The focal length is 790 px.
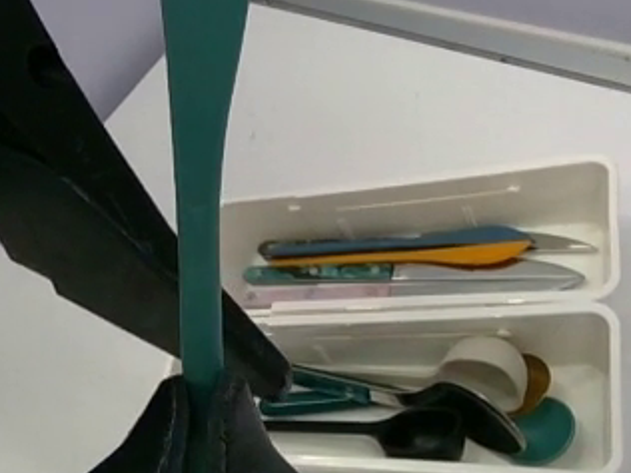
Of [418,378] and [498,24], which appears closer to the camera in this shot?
[418,378]

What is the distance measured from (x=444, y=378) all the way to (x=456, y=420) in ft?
0.079

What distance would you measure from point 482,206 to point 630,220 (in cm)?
9.0

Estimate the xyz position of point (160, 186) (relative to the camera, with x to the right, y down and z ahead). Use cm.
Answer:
(-13.8, -4.4, 69.6)

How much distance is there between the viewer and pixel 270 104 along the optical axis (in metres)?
0.703

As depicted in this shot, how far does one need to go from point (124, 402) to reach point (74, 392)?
0.170 feet

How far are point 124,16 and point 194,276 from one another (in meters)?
0.720

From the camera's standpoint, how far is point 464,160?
0.589 m

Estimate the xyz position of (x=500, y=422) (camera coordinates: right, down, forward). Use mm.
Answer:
(99, 100, 430)

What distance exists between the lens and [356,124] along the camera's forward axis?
0.649 m

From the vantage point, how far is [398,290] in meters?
0.534

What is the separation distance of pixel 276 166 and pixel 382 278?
16.3cm

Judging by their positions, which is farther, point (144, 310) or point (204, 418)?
point (144, 310)

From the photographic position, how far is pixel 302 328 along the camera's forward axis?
1.600ft

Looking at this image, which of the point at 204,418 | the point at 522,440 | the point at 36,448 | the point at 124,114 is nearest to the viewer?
the point at 204,418

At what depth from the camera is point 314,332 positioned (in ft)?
1.599

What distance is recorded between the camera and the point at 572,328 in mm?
436

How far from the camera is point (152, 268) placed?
0.508ft

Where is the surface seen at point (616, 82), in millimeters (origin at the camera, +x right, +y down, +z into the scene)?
(209, -107, 582)

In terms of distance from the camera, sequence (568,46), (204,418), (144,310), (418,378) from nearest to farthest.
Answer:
(204,418) < (144,310) < (418,378) < (568,46)

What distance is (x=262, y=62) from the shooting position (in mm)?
742

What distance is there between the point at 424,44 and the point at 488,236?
0.717ft

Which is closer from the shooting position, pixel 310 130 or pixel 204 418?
pixel 204 418
